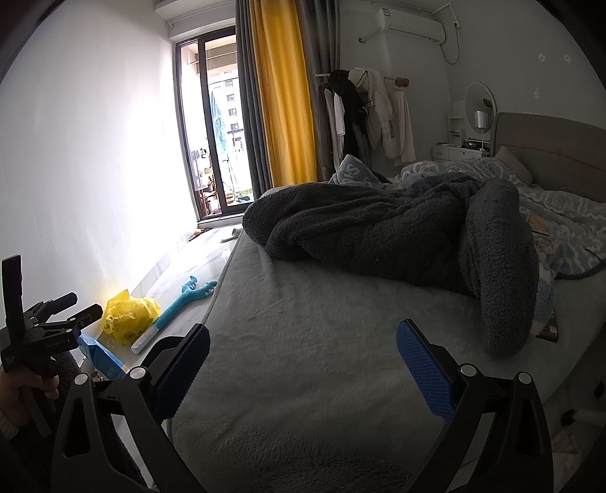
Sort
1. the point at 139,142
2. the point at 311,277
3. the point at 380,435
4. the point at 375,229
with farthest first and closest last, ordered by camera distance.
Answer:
the point at 139,142, the point at 311,277, the point at 375,229, the point at 380,435

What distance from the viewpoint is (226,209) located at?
2484 millimetres

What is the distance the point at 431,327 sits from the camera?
294 millimetres

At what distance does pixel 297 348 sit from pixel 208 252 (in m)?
1.687

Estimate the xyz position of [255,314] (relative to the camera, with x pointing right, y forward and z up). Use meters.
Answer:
(-0.076, 0.358, -0.094)

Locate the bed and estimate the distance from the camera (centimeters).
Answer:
[322, 379], 24.1 centimeters

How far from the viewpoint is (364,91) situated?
164.0 centimetres

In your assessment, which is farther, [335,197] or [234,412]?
[335,197]

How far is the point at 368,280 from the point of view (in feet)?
1.403

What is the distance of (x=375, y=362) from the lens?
10.03 inches

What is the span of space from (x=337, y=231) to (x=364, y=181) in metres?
0.501

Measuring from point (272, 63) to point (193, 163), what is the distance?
1339 mm

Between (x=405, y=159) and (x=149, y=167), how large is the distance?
88.79 inches

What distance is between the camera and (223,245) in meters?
1.868

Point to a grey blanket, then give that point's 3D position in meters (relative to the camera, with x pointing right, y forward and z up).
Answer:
(398, 235), at (0.167, 0.386, 0.035)

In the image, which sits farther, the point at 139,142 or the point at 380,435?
the point at 139,142

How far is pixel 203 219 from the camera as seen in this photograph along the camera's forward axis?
2.457 metres

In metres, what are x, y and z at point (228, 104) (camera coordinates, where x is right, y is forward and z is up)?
(-0.789, 1.994, 1.596)

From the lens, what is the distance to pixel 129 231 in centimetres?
120.8
